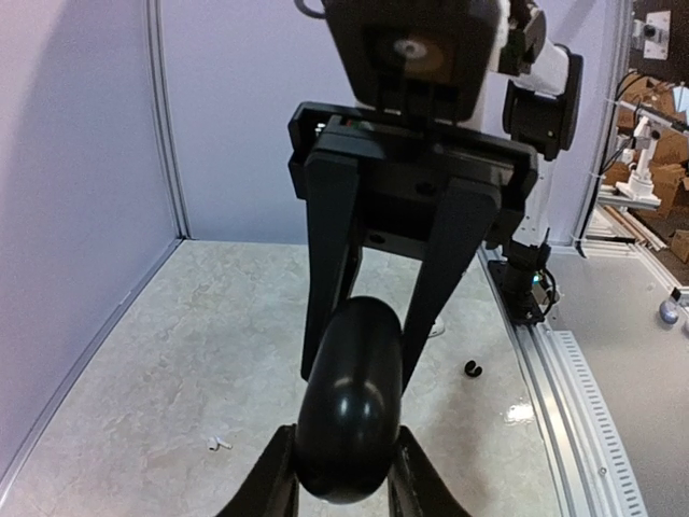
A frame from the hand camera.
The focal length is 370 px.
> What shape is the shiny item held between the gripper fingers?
Elongated and rounded, like an egg or capsule.
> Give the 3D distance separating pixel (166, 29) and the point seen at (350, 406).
Approximately 87.8 cm.
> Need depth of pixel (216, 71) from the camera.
Approximately 70.0 cm.
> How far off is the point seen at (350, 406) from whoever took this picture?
Approximately 7.8 cm.
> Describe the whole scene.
Two grippers meet around a shiny black object, one reaching down from above and the other coming in from the bottom edge of the view. Below them is a pale, mottled work surface with a few small items on it, enclosed by plain light panels at the left and back. On the right are a metal rail and, farther away, a white robot arm near some brown cardboard boxes.
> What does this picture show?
A black robot gripper holds a glossy black object above a pale, marbled surface, with the fingers of the camera's own gripper at the bottom edge.
